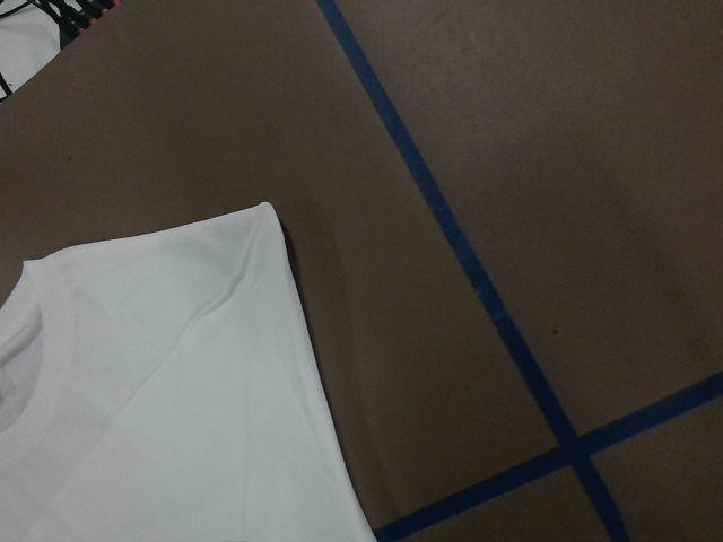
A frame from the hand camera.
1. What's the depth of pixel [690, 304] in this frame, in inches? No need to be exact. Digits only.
10
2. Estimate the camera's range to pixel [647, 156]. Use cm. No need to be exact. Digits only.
27
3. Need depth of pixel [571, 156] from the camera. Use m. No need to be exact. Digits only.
0.28
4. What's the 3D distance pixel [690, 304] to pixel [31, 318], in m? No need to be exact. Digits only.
0.42
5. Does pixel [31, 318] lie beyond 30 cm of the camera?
yes
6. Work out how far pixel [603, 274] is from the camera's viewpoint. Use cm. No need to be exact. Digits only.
27
